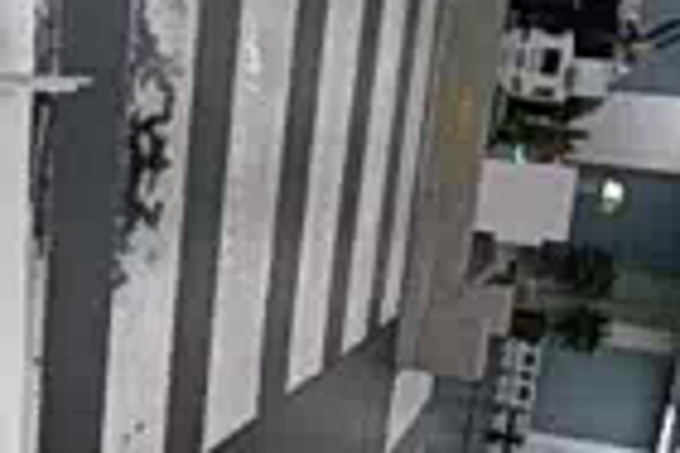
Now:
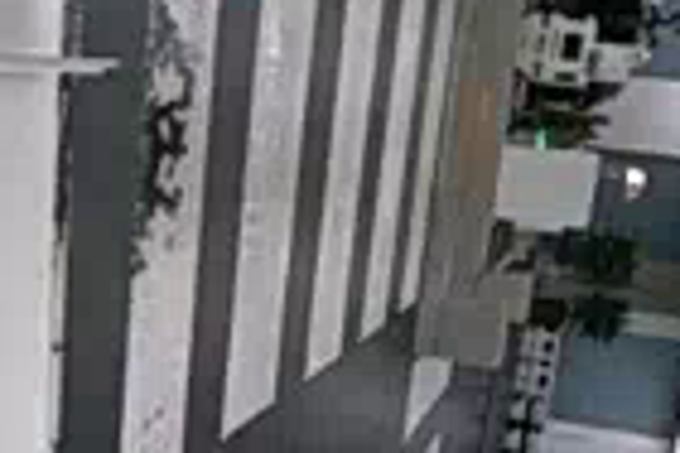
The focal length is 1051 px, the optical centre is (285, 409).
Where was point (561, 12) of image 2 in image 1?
[540, 27]
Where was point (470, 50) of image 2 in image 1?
[449, 66]
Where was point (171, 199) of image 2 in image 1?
[151, 213]
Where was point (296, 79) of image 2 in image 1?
[276, 94]
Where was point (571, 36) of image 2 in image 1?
[550, 51]
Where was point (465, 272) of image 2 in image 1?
[446, 285]
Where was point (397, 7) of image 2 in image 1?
[377, 22]
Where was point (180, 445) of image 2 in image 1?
out of view
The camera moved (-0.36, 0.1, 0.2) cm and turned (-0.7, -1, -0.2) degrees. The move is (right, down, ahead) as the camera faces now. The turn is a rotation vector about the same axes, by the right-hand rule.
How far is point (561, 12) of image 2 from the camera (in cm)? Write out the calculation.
Match in image 1: (540, 27)
Lens distortion: small
With the camera's turn undone = (540, 27) rotated by (0.7, 1, 0.2) degrees = (562, 12)
Shift in x = 562 - 561 = 1 px, too small to triangulate
Depth ≈ 838.6 cm
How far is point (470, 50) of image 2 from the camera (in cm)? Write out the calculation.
Match in image 1: (449, 66)
Lens distortion: small
With the camera's turn undone = (449, 66) rotated by (0.7, 1, 0.2) degrees = (470, 51)
Shift in y = 51 - 50 = 1 px, too small to triangulate
Depth ≈ 653.2 cm
